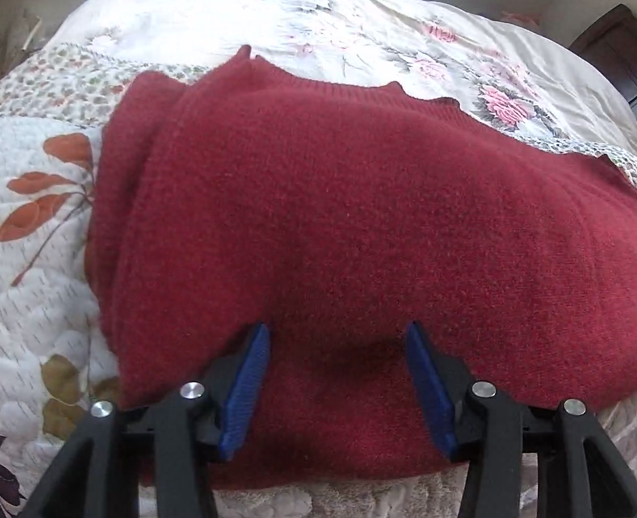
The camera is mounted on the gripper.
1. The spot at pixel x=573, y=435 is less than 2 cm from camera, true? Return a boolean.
false
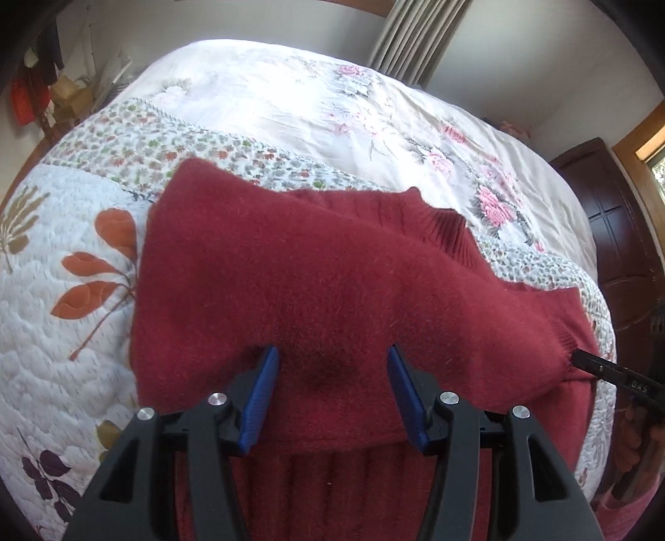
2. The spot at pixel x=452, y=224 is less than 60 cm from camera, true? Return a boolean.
true
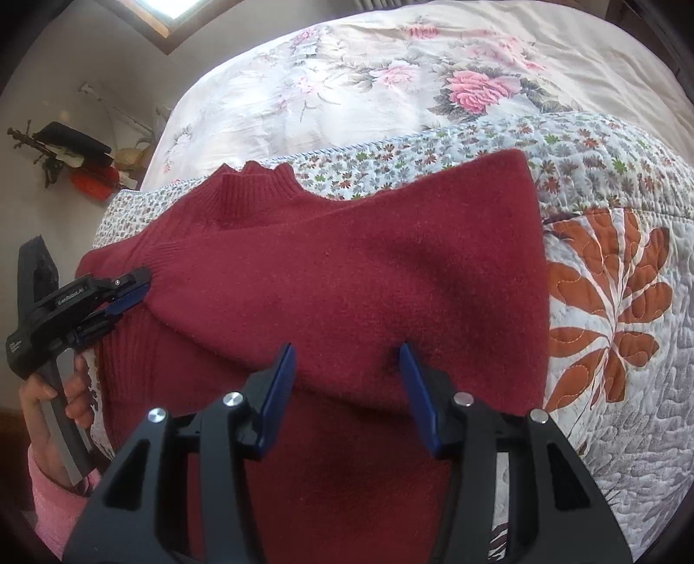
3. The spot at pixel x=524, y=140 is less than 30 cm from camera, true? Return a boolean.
true
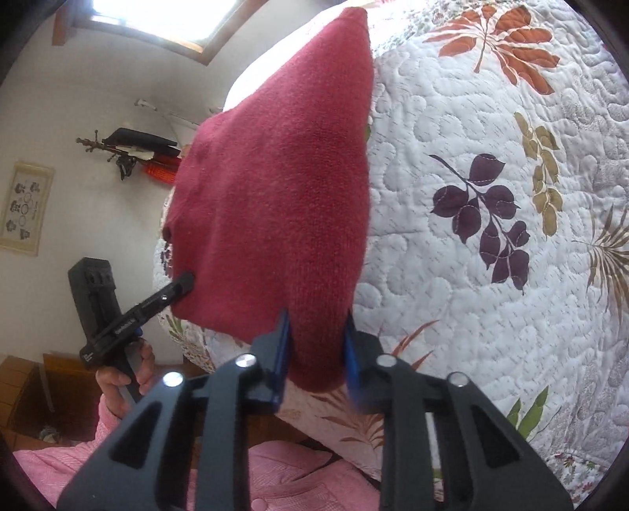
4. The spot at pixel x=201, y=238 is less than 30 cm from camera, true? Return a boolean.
true
